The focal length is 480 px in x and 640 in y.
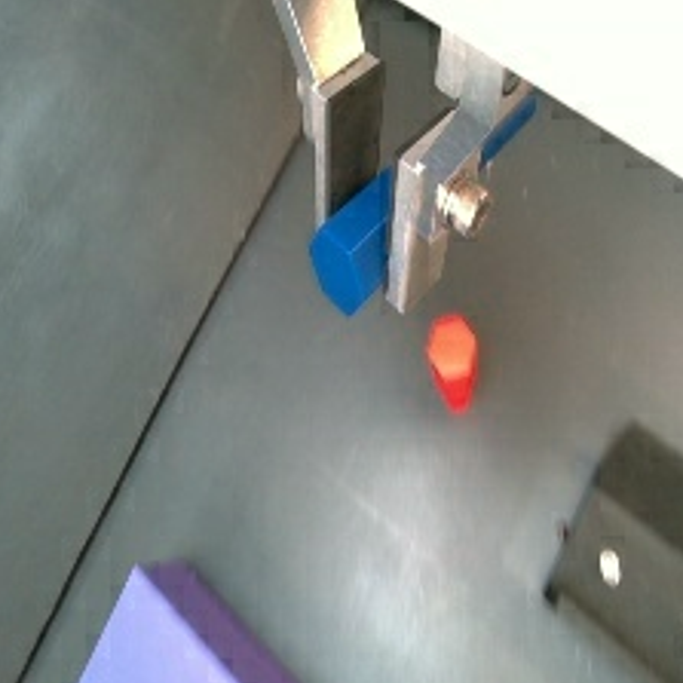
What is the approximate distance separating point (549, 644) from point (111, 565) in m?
0.300

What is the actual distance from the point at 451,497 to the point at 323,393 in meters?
0.101

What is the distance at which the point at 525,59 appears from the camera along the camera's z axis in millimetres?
73

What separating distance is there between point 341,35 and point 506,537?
24.6cm

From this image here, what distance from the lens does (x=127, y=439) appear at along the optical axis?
0.353 metres

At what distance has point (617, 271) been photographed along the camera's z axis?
1.002 feet

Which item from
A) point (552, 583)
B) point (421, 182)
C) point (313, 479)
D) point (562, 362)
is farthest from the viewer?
point (313, 479)

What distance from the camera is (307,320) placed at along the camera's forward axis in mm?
352

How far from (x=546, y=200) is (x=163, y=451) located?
12.07 inches

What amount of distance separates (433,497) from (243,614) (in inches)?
5.53

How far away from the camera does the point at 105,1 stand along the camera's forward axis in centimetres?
30.4

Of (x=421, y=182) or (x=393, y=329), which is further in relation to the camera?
(x=393, y=329)

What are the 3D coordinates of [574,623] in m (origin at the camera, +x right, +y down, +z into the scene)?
(0.114, 0.104, 0.232)

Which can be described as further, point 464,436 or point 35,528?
point 35,528

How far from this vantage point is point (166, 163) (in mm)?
337

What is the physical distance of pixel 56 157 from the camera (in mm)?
306

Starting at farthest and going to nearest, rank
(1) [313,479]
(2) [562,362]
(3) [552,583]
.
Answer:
(1) [313,479]
(2) [562,362]
(3) [552,583]

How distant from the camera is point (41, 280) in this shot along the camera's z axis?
12.29 inches

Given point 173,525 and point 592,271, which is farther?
point 173,525

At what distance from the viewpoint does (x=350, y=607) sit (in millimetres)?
305

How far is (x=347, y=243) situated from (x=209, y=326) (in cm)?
25.5

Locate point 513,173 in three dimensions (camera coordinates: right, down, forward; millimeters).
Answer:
(121, -89, 335)

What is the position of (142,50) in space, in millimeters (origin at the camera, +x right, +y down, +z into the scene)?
(-132, -145, 318)
